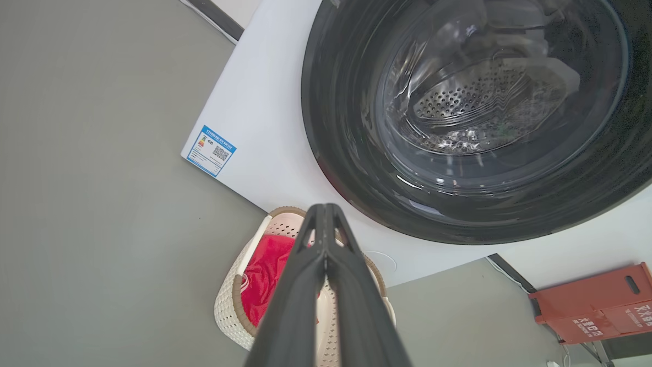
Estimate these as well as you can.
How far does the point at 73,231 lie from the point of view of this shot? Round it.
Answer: 40 centimetres
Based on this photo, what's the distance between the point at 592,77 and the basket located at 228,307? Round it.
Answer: 58 centimetres
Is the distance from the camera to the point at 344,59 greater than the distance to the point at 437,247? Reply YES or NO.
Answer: NO
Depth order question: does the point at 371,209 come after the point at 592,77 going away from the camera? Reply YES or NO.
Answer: YES
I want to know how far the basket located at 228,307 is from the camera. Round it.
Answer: 38 centimetres
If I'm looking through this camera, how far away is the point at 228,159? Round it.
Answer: 57 centimetres
